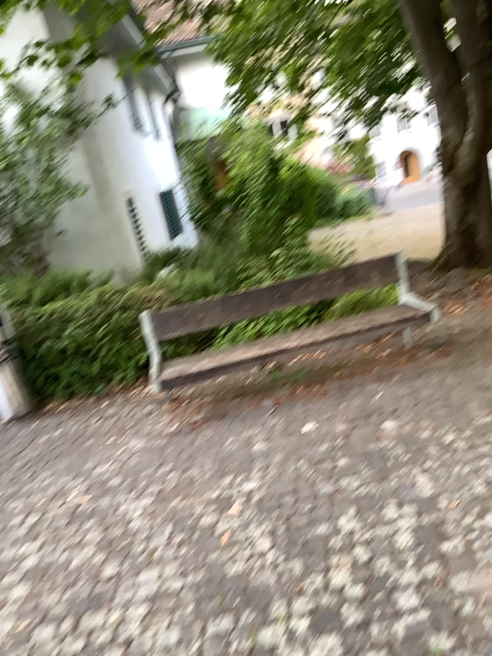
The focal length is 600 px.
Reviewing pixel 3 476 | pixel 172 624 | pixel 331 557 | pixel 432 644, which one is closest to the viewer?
pixel 432 644

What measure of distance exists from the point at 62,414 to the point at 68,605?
2.64m

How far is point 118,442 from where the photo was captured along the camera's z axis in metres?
4.00

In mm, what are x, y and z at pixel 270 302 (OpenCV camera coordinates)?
(180, -191, 4450)

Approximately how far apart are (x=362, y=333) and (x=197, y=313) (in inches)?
47.6

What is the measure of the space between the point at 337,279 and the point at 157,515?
2.40m

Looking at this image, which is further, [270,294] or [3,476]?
[270,294]

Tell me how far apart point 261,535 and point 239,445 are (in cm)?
100

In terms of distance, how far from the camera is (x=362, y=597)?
2.09m

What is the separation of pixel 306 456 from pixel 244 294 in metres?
1.62

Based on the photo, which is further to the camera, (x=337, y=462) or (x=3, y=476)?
(x=3, y=476)

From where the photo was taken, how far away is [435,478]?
273cm

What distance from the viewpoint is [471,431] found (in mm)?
3106

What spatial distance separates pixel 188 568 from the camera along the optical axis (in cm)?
245

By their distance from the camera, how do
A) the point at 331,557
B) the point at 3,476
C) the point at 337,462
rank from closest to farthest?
1. the point at 331,557
2. the point at 337,462
3. the point at 3,476

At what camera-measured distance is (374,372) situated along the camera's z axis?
4.38 metres

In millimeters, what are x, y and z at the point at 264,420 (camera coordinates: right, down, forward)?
(120, 597, 3863)

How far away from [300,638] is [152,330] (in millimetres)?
2727

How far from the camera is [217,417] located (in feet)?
13.4

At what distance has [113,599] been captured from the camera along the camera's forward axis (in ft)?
7.75

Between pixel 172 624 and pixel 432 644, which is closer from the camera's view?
pixel 432 644

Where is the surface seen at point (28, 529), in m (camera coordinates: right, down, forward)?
(-1.11, 1.03, 3.05)

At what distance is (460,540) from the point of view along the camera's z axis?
228cm
